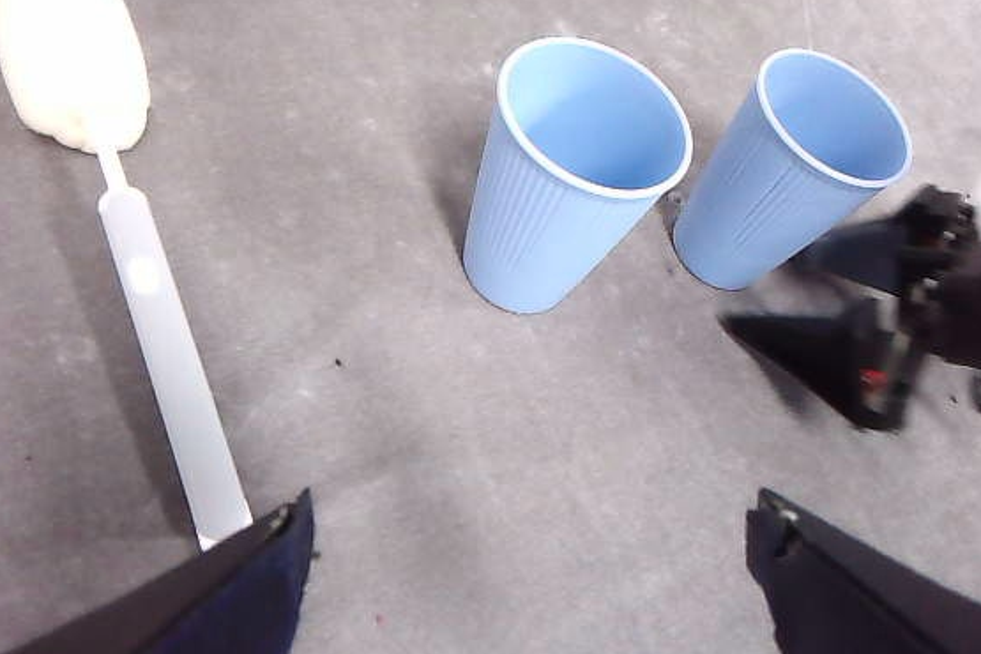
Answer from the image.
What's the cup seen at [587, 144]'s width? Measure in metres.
Around 0.077 meters.

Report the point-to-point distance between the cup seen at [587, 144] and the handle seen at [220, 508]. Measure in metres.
Around 0.227 meters.

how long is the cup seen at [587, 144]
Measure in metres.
Around 0.115 meters.

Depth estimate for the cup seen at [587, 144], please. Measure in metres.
Around 0.380 meters.

